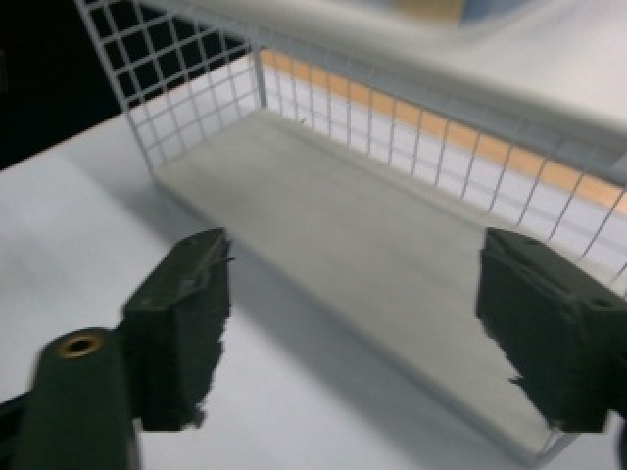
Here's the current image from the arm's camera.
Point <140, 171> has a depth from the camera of forty-five centimetres.
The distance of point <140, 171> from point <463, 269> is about thirty-three centimetres.
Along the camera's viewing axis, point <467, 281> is thirty centimetres out.
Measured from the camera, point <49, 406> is five centimetres away.
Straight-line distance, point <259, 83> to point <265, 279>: twenty-five centimetres.
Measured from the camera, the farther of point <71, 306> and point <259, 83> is point <259, 83>.
